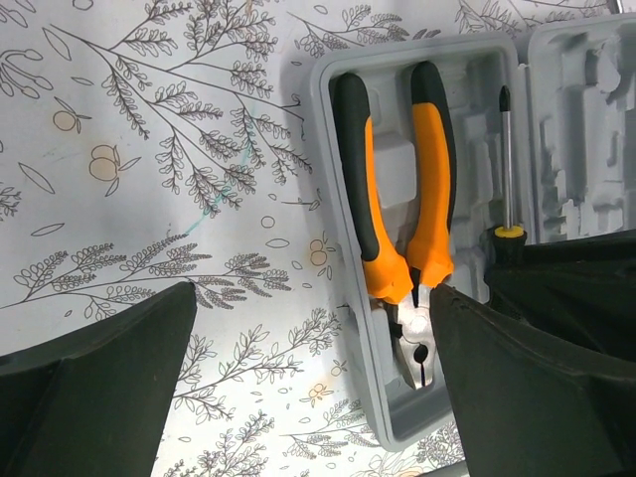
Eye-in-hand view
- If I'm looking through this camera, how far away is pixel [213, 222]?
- Approx. 16.7 centimeters
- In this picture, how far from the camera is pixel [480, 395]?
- Approx. 10.5 centimeters
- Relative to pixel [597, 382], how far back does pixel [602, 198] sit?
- Approx. 20.9 centimeters
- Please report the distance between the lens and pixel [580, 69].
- Approx. 25.0 centimeters
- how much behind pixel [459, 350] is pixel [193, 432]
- Approx. 5.8 centimeters
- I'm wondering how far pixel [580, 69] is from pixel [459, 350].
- Approx. 23.4 centimeters
